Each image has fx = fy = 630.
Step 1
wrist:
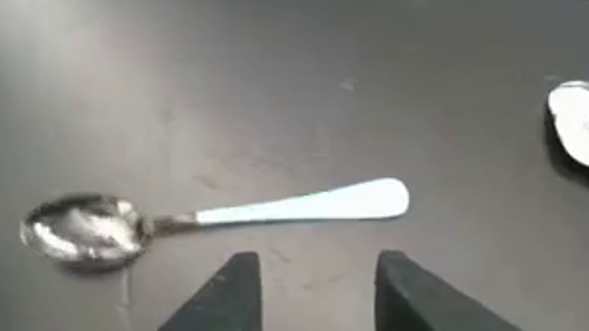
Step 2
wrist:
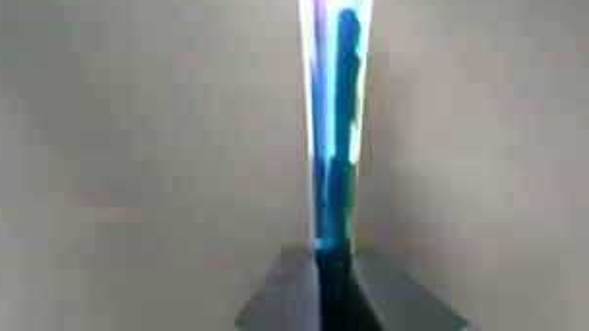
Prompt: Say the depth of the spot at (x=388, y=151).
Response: 19.6 cm

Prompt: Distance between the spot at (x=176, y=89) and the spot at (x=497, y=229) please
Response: 11.0 cm

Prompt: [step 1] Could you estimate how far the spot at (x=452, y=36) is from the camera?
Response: 32.6 cm

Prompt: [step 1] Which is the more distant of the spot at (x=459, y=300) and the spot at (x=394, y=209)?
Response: the spot at (x=394, y=209)

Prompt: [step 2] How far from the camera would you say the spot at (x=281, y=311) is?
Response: 7.8 cm

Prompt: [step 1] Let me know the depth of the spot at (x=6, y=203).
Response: 28.9 cm

